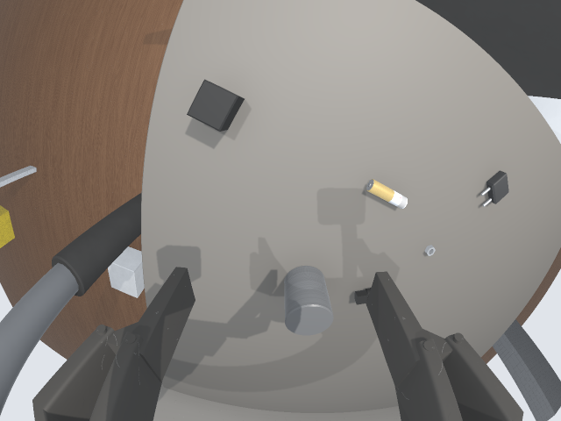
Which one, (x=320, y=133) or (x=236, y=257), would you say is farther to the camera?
(x=236, y=257)

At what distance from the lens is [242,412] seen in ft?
1.51

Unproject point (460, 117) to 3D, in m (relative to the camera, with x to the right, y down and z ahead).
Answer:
(0.215, -0.111, 0.204)

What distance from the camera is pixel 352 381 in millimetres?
410

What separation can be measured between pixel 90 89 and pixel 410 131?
62.70 inches

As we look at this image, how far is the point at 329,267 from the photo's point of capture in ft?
0.92

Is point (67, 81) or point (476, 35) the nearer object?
point (476, 35)

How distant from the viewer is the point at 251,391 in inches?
16.76

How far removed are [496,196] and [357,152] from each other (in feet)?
0.74

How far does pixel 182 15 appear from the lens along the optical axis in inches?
6.55

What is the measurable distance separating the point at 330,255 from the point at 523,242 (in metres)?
0.42

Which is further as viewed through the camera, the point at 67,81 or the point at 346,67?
the point at 67,81

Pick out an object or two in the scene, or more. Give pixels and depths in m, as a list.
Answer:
- battery (387,194): 0.227 m
- block (215,106): 0.177 m
- nut (431,251): 0.269 m
- charger (496,188): 0.219 m
- cylinder (307,302): 0.219 m

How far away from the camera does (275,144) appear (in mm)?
223

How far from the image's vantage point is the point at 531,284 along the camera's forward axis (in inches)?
12.99

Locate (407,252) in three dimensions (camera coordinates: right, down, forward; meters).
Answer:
(0.167, 0.055, 0.273)

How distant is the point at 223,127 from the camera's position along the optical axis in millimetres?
189

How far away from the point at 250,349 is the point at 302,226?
0.826 feet
